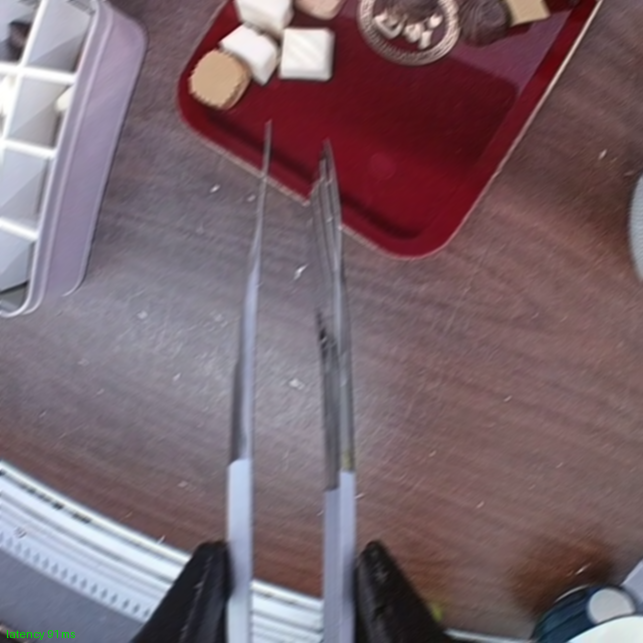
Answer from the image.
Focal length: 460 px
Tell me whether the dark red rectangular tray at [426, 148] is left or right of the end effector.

Right

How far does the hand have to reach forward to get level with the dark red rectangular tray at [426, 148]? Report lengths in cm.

About 18.0 cm

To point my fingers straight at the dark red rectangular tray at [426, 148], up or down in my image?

Up

